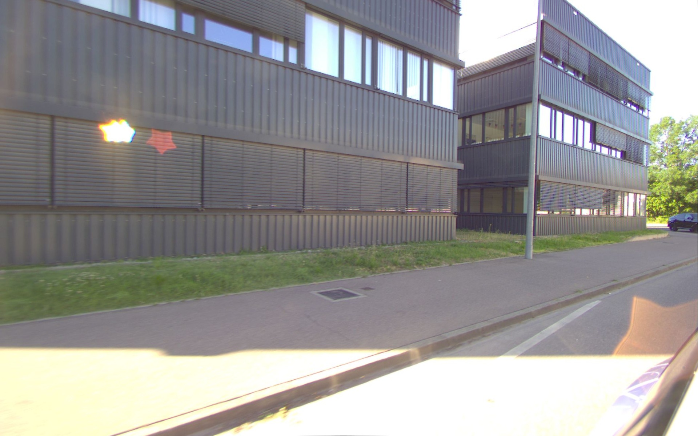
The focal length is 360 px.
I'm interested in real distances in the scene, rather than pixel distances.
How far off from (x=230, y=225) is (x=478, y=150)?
1498cm

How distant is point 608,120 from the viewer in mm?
20580

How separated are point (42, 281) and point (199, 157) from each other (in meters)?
3.47

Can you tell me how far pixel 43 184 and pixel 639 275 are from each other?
40.5 feet

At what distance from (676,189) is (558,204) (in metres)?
42.7

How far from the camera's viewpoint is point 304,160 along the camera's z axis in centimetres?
932

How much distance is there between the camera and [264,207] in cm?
861

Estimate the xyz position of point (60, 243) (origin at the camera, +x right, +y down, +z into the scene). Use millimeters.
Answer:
(-5080, 509, 6452)

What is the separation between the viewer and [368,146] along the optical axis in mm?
10557

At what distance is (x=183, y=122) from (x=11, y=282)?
388 centimetres

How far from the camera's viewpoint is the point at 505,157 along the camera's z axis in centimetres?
1787

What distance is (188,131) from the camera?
7.48 m

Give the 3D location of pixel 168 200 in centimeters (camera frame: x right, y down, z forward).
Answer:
(-358, -27, 737)

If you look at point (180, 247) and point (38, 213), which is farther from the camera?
point (180, 247)

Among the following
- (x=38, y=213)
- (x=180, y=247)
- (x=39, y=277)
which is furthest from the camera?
(x=180, y=247)

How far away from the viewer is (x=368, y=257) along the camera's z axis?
847 centimetres

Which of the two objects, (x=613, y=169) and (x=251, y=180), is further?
(x=613, y=169)

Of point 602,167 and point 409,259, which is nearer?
point 409,259

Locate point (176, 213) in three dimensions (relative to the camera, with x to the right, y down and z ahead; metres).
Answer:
(-3.50, -0.02, 7.52)

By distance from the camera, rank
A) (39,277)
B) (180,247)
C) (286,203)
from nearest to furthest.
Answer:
(39,277), (180,247), (286,203)

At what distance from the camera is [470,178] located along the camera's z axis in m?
19.3

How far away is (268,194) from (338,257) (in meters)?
2.23

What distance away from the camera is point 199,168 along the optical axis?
25.3 feet
